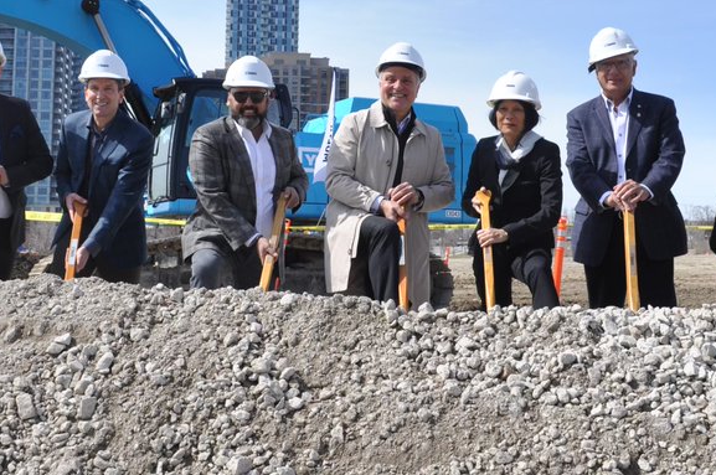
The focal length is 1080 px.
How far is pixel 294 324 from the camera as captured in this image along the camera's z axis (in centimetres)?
415

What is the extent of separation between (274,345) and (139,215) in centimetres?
175

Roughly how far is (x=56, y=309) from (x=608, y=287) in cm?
253

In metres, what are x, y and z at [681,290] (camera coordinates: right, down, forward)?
(5.02, 0.81, 16.99)

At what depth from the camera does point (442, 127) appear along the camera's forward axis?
1054cm

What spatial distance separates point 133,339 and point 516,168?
206 cm

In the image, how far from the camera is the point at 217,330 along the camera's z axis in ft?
13.5

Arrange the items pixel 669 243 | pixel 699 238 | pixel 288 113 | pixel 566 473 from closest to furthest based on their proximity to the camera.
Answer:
pixel 566 473, pixel 669 243, pixel 288 113, pixel 699 238

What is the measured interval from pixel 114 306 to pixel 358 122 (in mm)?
1537

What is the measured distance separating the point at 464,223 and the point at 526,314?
632cm

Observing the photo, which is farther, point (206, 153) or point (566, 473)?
point (206, 153)

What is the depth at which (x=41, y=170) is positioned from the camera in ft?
17.9

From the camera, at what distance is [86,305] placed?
4.33 m

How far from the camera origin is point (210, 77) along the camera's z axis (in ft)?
31.6

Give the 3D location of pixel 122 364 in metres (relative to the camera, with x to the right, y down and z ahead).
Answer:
(-0.85, 0.46, 3.97)

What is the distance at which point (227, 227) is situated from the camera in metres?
5.04

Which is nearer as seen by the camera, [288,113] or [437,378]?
[437,378]

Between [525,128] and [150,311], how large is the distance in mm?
2095

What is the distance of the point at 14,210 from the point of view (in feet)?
17.7

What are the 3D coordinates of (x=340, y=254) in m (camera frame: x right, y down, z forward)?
(-0.08, 0.08, 5.03)

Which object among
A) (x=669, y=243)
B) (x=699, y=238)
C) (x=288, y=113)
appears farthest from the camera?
(x=699, y=238)

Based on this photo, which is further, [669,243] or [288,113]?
[288,113]

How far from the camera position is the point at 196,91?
9384mm
